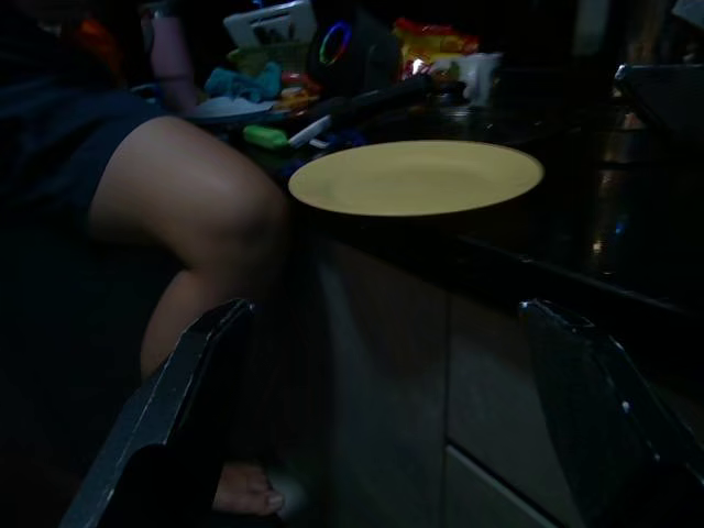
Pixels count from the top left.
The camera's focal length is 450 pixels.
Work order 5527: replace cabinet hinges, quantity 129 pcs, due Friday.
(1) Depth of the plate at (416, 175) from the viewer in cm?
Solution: 43.9
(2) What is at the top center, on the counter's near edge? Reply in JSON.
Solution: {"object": "yellow plate"}
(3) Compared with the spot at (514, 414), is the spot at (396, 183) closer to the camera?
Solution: No.
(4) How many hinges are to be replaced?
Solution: The work order calls for 129 pcs.
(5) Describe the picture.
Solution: In a dim room, a yellow plate sits at the edge of a cluttered dark counter beside a person's bare leg, with two dark gripper jaws in the foreground.
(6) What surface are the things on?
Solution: A dark, glossy countertop
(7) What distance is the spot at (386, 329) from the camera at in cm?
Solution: 45.0
